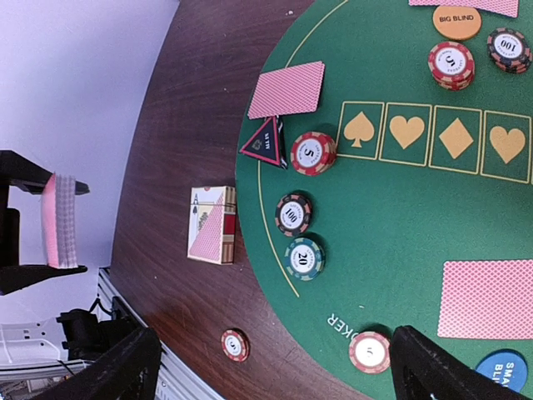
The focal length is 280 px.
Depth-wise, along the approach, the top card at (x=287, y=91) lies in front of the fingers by 25.8 centimeters.
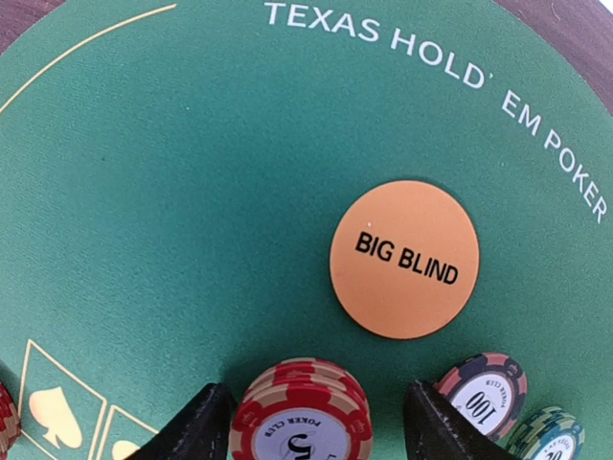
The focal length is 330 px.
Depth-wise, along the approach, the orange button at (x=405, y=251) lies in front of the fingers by 2.2 centimeters.
